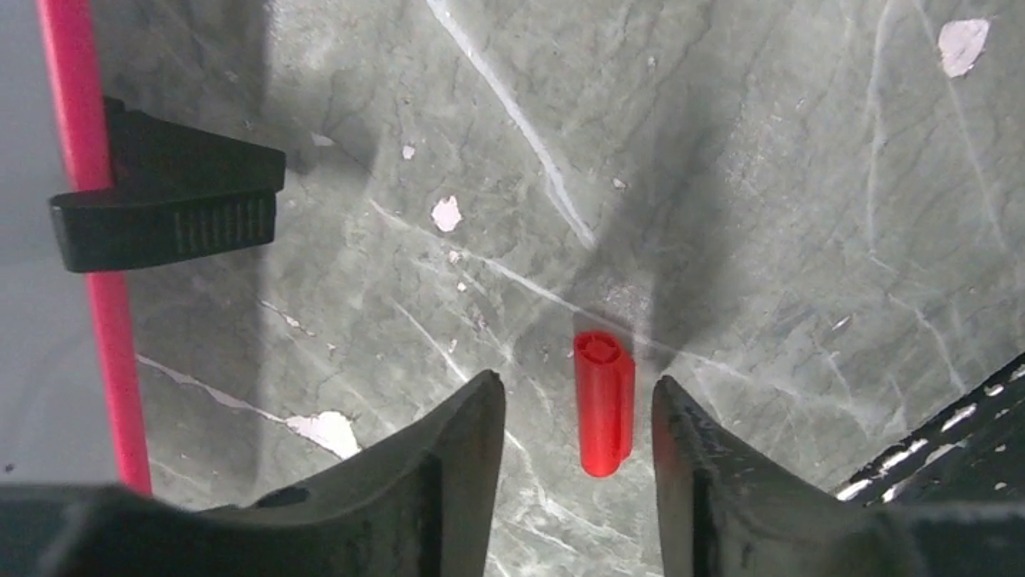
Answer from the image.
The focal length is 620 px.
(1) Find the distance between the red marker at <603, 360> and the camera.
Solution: The photo places the red marker at <603, 360> at a depth of 5.8 inches.
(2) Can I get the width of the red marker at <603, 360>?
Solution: The red marker at <603, 360> is approximately 0.5 inches in width.
